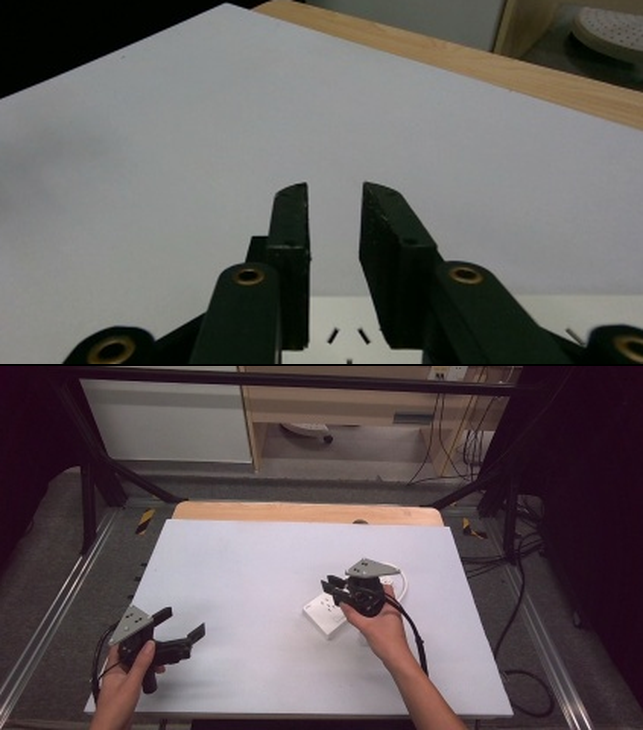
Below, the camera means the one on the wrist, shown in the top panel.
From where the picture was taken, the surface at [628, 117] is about 33.2 cm away.
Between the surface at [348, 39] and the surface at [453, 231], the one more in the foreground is the surface at [453, 231].
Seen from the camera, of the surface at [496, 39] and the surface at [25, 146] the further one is the surface at [496, 39].
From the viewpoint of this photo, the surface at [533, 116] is 31.1 cm away.
